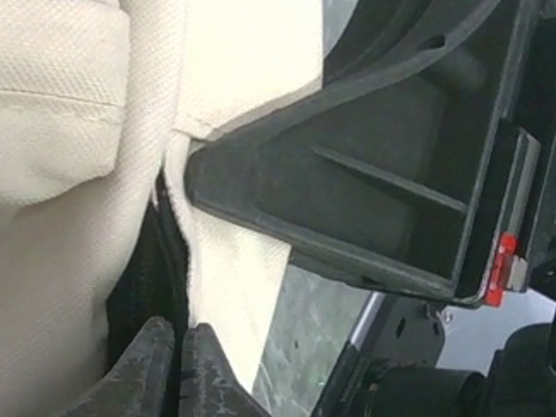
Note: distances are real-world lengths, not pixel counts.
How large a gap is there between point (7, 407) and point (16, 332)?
1.5 cm

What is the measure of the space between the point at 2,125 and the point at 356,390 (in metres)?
0.334

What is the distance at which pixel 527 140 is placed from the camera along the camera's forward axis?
0.682 ft

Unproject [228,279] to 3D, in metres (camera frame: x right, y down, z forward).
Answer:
(-0.012, 0.017, 0.177)

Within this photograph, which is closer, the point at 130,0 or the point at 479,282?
the point at 130,0

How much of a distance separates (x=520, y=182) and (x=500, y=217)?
1.4 centimetres

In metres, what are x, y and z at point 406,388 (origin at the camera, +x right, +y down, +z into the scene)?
(0.071, 0.101, 0.415)

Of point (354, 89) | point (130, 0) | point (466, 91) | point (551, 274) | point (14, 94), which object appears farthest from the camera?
point (551, 274)

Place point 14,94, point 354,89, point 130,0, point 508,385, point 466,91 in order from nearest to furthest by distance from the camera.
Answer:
point 14,94, point 130,0, point 354,89, point 466,91, point 508,385

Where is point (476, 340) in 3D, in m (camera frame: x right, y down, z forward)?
(0.140, 0.095, 0.533)

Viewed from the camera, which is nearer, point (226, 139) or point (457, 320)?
point (226, 139)

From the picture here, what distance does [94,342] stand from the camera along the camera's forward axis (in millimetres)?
149

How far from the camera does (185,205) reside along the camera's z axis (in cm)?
16.6

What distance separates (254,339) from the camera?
0.607ft

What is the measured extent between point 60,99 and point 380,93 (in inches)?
3.71

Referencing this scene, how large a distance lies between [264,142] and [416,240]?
0.056m

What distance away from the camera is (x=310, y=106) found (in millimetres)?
181

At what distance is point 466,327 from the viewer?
535 millimetres

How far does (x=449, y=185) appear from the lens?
20.8cm

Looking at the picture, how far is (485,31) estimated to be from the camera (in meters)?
0.214

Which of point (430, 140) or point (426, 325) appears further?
point (426, 325)

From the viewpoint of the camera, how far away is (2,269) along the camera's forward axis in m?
0.147

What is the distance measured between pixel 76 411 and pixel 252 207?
87mm
